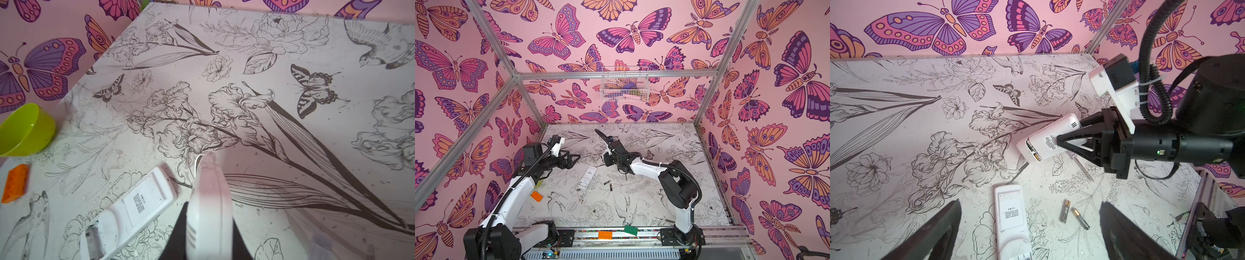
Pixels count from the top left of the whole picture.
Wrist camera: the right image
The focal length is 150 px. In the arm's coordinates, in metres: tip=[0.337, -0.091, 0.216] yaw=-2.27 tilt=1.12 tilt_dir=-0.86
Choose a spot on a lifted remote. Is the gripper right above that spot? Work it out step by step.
Lifted remote: at (1041, 144)
Going straight down, the gripper lands at: (988, 231)
Offset right in the image ≈ 0.067 m
Offset up in the image ≈ 0.123 m
Image right, in the arm's axes = (cos(yaw), sin(yaw)) = (cos(-2.27), sin(-2.27)) = (-0.644, -0.765)
Image up, in the arm's axes = (-sin(yaw), cos(yaw)) = (0.765, -0.644)
Move = offset right · image right + offset up · image up = 0.067 · (-0.644, -0.765) + 0.123 · (0.765, -0.644) = (0.051, -0.130) m
New position = tip + move = (0.337, -0.091) + (0.051, -0.130) = (0.388, -0.221) m
Length of the move = √(0.051² + (-0.130)²) = 0.140 m
Lined up (within 0.02 m)? 0.140 ≥ 0.02, so no
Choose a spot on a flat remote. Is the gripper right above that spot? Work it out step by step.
Flat remote: at (1010, 216)
Going straight down, the gripper lands at: (988, 231)
Offset right in the image ≈ 0.034 m
Offset up in the image ≈ 0.019 m
Image right, in the arm's axes = (cos(yaw), sin(yaw)) = (cos(-2.27), sin(-2.27)) = (-0.644, -0.765)
Image up, in the arm's axes = (-sin(yaw), cos(yaw)) = (0.765, -0.644)
Move = offset right · image right + offset up · image up = 0.034 · (-0.644, -0.765) + 0.019 · (0.765, -0.644) = (-0.007, -0.038) m
New position = tip + move = (0.337, -0.091) + (-0.007, -0.038) = (0.330, -0.129) m
Length of the move = √((-0.007)² + (-0.038)²) = 0.039 m
Lined up (within 0.02 m)? 0.039 ≥ 0.02, so no
